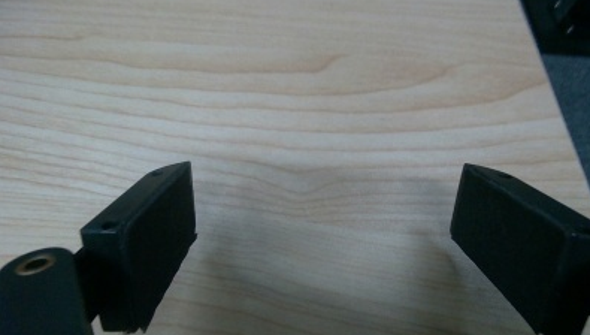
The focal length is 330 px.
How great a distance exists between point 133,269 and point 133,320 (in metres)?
0.011

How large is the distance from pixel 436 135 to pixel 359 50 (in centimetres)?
5.7

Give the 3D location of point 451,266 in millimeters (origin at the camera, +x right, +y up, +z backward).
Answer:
(51, -32, -106)

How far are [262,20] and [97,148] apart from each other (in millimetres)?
103

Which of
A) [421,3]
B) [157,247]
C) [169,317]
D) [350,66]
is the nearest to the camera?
[157,247]

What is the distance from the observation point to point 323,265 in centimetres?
10.7

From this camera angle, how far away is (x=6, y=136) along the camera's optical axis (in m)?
0.135

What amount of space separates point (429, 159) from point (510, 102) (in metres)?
0.049

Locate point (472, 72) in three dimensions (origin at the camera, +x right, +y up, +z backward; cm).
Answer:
(8.1, 4.4, -14.9)

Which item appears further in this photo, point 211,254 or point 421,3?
point 421,3

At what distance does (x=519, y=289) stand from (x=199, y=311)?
0.282 ft

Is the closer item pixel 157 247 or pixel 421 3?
pixel 157 247

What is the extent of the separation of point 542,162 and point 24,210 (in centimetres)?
19.5

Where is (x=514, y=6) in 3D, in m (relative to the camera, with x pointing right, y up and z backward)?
(0.117, 0.085, -0.172)

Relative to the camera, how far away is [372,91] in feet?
0.471

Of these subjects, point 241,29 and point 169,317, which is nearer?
point 169,317

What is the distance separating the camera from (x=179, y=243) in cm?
8.7

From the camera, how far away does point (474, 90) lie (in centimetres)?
14.4

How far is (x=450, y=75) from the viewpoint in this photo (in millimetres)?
148

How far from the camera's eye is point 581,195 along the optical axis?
118 mm

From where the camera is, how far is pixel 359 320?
9.9 centimetres

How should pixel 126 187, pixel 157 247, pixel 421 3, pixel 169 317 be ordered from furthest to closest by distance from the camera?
pixel 421 3, pixel 126 187, pixel 169 317, pixel 157 247

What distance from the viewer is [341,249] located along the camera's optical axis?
0.358 ft
